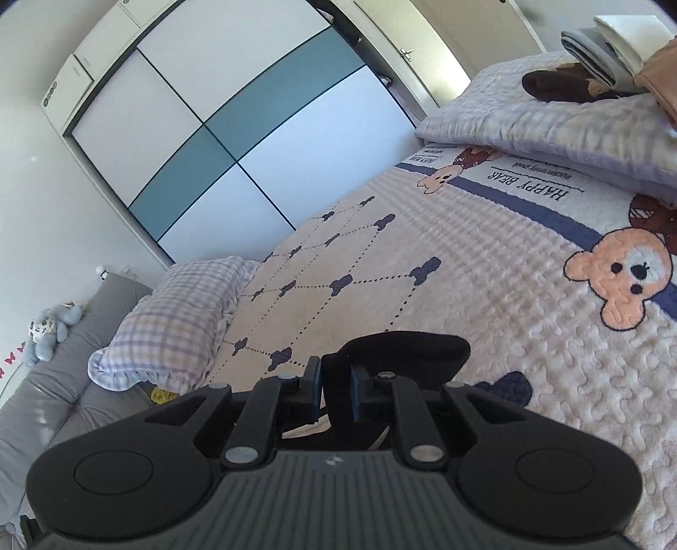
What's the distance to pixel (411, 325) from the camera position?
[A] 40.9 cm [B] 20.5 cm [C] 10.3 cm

[A] 40.9 cm

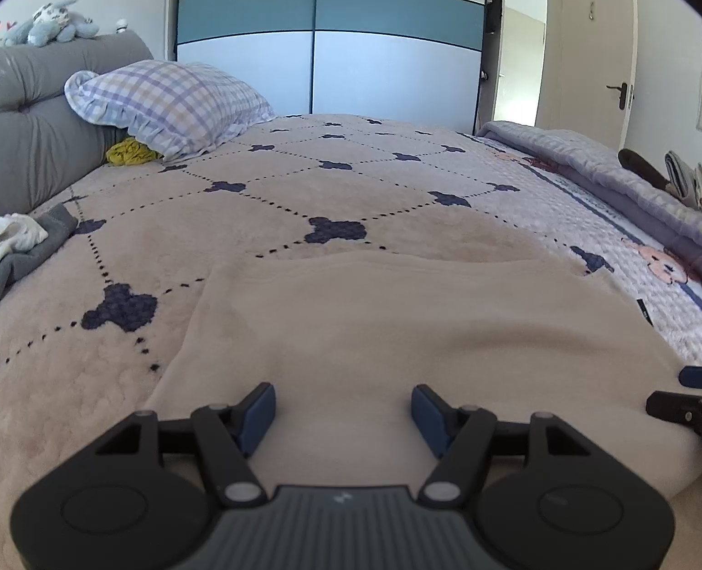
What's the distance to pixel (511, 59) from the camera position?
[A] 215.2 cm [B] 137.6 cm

[A] 215.2 cm

